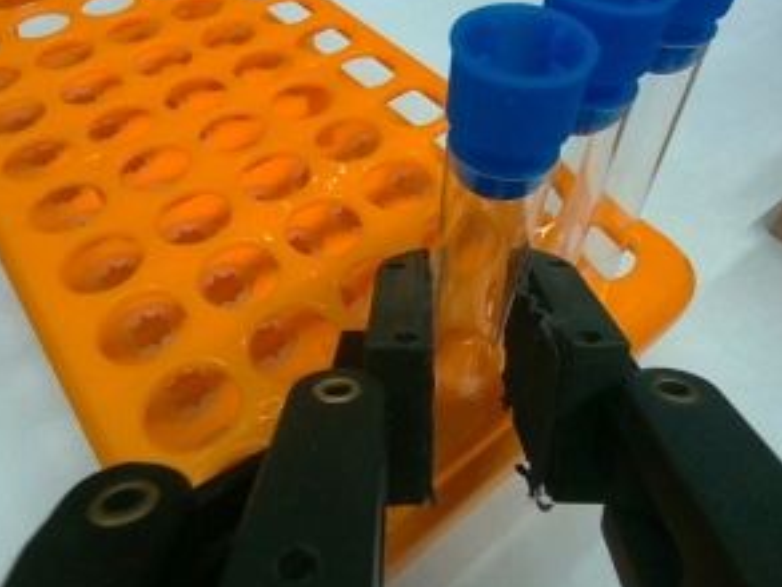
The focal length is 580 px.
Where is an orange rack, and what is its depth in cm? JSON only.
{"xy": [190, 126], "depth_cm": 15.9}
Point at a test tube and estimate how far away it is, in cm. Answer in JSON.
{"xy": [524, 49], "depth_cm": 6.0}
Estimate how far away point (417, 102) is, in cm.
17.4
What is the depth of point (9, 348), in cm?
17.2
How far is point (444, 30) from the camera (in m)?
0.279
